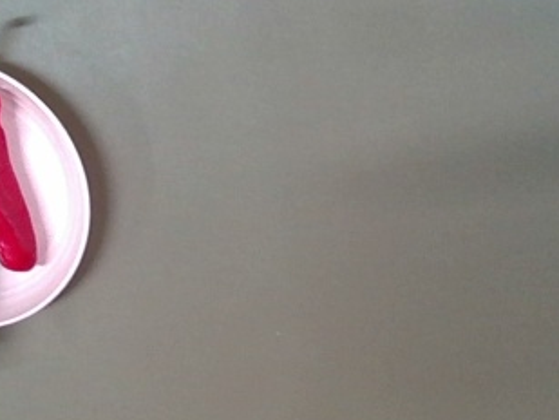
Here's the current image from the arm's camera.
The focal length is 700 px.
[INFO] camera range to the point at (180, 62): 48.3 cm.
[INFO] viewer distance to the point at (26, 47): 48.3 cm.
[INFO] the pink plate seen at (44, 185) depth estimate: 50.1 cm.
